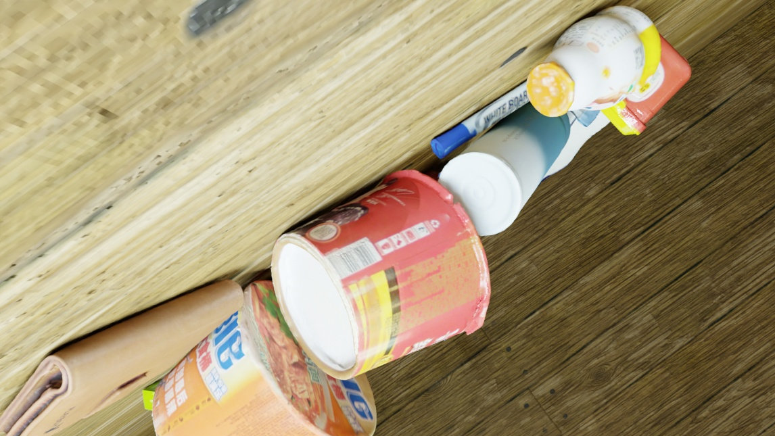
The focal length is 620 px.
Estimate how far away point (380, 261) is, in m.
0.40
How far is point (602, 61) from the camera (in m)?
0.40
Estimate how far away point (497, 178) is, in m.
0.50
